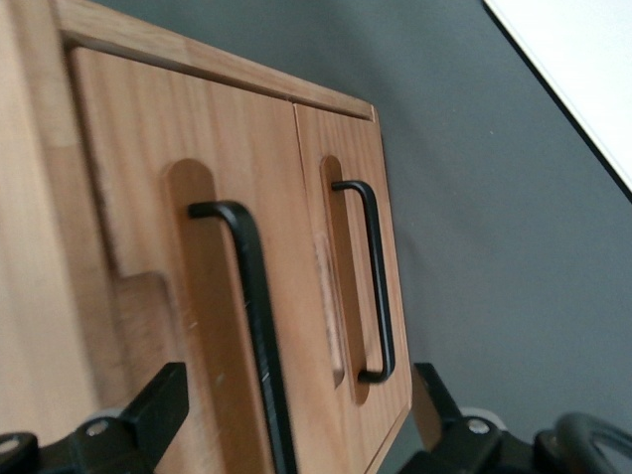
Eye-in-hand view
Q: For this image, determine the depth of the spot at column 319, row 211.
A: 27.6 cm
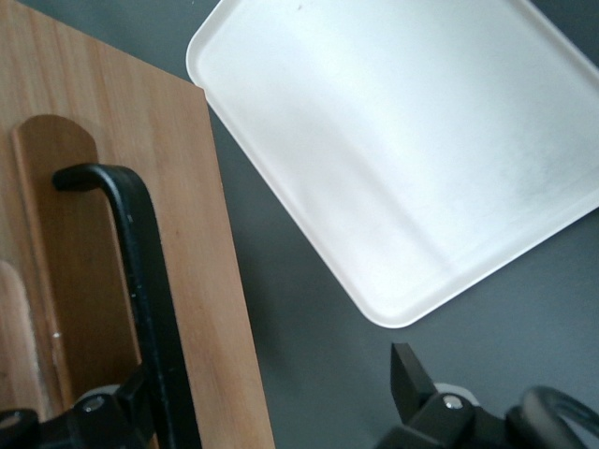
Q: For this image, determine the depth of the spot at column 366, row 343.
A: 36.4 cm
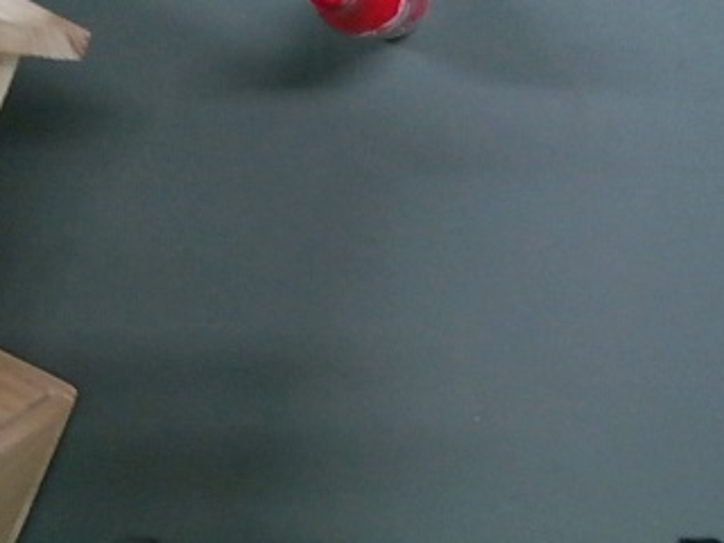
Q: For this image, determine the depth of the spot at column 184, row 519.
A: 66.8 cm
